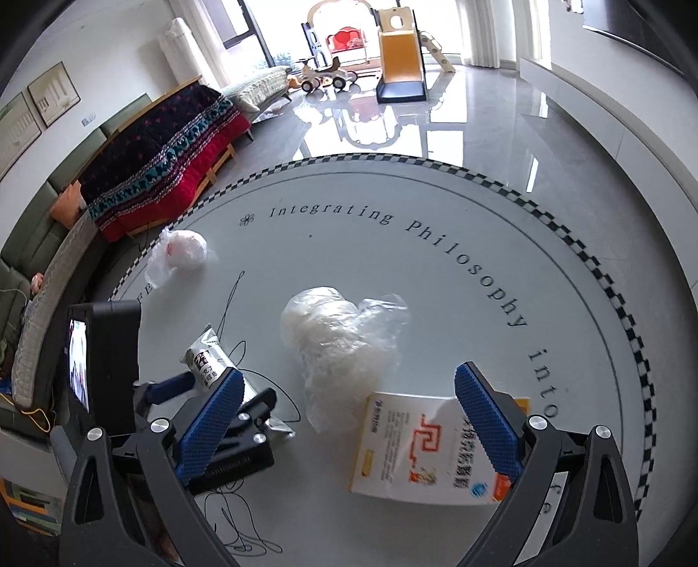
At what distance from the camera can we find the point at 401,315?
0.162 meters

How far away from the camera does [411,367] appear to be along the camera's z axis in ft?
0.609

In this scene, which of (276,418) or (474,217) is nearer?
(276,418)

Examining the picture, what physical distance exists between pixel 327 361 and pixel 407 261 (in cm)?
12.4

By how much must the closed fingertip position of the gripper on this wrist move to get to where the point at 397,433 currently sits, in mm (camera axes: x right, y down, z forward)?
(27, 46, 13)

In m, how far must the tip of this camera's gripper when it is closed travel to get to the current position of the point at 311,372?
0.041

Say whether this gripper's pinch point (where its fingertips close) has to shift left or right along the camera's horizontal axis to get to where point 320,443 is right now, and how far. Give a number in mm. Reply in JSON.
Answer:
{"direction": "left", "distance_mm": 21}

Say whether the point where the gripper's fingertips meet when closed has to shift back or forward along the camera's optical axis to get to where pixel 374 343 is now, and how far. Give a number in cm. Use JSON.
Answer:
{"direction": "forward", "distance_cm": 2.7}

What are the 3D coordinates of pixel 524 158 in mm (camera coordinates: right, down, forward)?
(808, -625, 931)

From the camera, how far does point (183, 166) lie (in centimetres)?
105.5

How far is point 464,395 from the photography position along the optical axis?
0.326 ft

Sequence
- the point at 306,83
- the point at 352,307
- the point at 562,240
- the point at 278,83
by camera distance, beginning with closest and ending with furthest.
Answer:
the point at 352,307 → the point at 562,240 → the point at 278,83 → the point at 306,83

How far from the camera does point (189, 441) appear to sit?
6.2 cm

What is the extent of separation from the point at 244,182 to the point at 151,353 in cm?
29.9

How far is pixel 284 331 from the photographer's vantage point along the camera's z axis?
199 mm

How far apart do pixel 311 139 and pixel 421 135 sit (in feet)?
2.072

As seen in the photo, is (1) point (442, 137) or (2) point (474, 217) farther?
(1) point (442, 137)

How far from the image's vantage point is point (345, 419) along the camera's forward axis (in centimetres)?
15.2

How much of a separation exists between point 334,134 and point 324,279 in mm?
1426

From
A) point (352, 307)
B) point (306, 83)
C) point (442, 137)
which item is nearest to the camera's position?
point (352, 307)

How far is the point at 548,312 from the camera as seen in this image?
17.6cm

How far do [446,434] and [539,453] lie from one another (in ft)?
0.295

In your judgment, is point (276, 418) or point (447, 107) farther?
point (447, 107)

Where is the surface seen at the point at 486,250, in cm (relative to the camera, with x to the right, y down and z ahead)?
(12.6, -4.0, 22.1)

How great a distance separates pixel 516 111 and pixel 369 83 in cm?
138.6

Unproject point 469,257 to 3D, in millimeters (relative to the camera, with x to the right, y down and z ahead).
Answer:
(107, -33, 222)

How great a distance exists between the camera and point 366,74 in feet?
6.468
